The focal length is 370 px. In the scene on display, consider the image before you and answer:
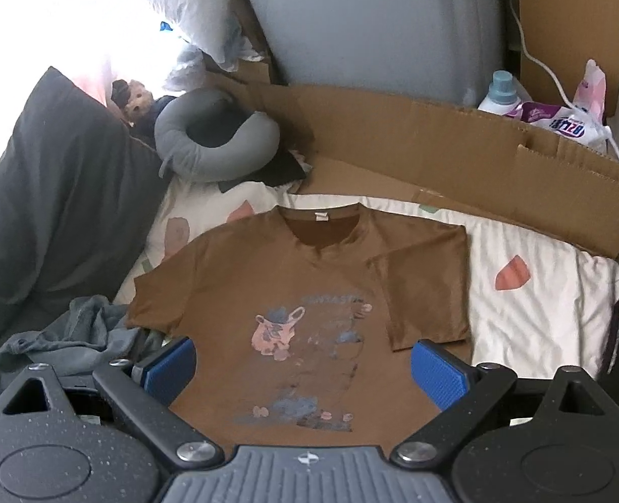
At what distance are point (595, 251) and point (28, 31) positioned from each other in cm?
127.3

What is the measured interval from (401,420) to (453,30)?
0.629m

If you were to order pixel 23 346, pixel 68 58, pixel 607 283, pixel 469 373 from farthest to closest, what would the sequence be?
1. pixel 68 58
2. pixel 23 346
3. pixel 607 283
4. pixel 469 373

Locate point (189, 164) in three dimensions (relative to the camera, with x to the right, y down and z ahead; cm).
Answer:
(-27.2, -19.7, 80.6)

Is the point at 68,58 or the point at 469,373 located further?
the point at 68,58

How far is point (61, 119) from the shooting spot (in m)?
0.662

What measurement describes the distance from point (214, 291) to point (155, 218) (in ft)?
0.864

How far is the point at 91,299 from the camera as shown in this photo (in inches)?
28.66

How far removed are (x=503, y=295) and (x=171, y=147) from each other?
754 mm

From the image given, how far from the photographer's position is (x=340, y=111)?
0.763 meters

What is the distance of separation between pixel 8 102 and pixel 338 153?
2.671ft

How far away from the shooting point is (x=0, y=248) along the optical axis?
0.586 m

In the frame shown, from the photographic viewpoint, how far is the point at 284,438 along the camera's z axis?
0.552 metres

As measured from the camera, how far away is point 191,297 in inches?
29.48

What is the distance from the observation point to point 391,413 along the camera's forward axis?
1.726 feet

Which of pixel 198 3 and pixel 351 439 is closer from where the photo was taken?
pixel 351 439

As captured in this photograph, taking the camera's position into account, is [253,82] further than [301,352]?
Yes

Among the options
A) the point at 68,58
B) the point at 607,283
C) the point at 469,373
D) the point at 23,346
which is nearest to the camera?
the point at 469,373

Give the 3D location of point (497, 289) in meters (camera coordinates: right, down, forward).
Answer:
(0.319, 0.064, 0.582)

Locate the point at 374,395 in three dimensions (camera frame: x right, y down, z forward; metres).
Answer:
(0.101, 0.224, 0.551)

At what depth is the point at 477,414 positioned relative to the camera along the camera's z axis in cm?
6.6

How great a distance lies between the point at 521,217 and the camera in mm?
629

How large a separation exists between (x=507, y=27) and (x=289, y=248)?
0.713 metres
